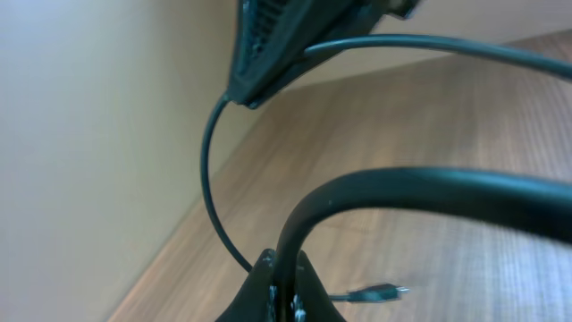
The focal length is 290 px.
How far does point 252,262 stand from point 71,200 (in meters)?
0.289

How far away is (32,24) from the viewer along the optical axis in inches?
15.96

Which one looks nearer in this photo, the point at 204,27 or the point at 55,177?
the point at 55,177

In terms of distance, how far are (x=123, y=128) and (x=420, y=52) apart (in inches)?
25.51

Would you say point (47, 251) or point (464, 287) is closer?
point (464, 287)

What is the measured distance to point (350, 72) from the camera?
0.762m

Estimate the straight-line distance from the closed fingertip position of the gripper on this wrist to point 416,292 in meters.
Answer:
0.270

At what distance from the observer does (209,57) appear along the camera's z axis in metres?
0.673

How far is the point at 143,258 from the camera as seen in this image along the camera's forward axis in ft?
1.715

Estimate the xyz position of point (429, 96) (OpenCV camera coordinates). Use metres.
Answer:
(0.279, -0.128, 0.562)

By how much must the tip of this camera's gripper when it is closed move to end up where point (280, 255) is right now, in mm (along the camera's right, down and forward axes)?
(-1, -10, -23)

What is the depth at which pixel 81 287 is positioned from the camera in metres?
0.440

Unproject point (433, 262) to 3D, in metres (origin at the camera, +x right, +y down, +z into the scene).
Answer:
(0.163, 0.112, 0.320)

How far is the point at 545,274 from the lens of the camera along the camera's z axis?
0.885 ft

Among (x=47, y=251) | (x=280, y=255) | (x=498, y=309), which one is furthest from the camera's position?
(x=47, y=251)

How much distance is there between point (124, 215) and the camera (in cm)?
49.9

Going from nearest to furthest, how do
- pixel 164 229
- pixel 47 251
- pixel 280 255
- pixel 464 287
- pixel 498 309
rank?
pixel 280 255, pixel 498 309, pixel 464 287, pixel 47 251, pixel 164 229

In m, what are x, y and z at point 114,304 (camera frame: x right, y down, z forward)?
(-0.286, 0.238, 0.477)

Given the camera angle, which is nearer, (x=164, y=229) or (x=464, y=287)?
(x=464, y=287)

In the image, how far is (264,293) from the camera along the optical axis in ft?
0.210

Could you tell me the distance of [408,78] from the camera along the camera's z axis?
650 mm

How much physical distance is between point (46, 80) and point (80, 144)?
9.9cm

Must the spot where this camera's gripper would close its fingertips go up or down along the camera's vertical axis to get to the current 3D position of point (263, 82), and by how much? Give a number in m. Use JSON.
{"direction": "up", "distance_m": 0.074}

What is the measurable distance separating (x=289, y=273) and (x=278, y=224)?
0.401 metres

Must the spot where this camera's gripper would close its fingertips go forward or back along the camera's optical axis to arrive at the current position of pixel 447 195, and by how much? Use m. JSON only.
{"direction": "back", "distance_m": 0.056}

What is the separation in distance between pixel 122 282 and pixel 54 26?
0.417 m

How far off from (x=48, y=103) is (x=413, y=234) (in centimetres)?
53.5
